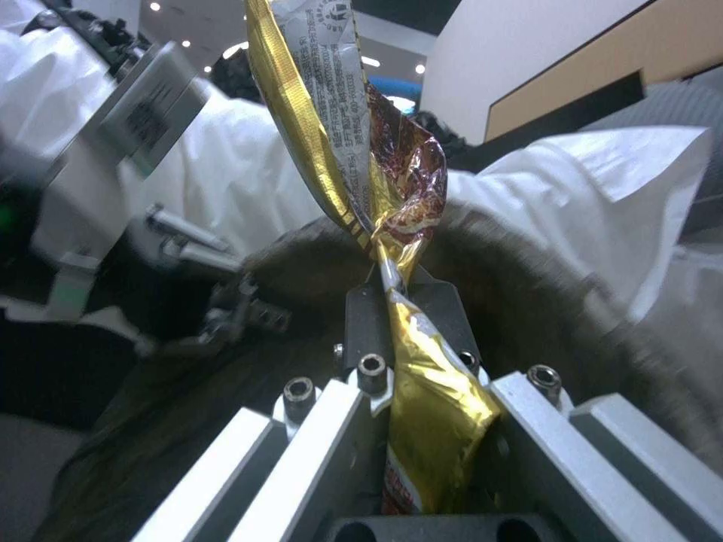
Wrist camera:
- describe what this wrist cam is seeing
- A metal gripper holds a twisted gold foil wrapper, with white plastic sheeting, another piece of robot hardware on the left and ceiling lights behind it.
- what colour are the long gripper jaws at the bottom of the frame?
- silver-grey
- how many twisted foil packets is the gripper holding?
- one
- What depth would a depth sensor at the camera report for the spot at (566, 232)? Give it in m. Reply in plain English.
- In camera coordinates, the spot at (566, 232) has a depth of 0.371 m.
